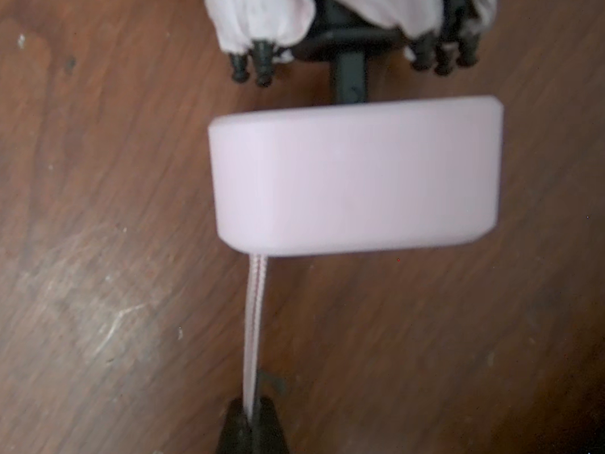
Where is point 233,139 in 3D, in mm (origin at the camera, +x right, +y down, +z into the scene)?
(-13, -15, 66)

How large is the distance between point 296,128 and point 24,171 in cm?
6.8

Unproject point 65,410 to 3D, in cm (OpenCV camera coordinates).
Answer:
(-6.1, 4.4, 9.4)

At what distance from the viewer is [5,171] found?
0.084 m

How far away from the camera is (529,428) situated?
0.106m

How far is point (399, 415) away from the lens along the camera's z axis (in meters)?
0.102

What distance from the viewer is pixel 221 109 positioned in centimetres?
8.6

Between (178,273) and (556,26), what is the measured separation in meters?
0.102

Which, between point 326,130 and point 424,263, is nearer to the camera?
point 326,130

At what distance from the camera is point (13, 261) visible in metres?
0.087

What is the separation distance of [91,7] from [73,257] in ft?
0.179

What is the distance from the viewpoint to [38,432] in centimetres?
9.4

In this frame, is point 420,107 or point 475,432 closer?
point 420,107

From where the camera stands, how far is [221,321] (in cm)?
9.3

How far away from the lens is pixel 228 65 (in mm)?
84

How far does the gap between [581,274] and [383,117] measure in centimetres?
6.9

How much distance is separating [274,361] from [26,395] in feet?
0.210

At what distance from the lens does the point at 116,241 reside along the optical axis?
0.088m

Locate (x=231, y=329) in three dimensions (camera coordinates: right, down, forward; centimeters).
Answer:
(-1.8, 2.3, 9.4)

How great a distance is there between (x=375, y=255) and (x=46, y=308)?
81 millimetres
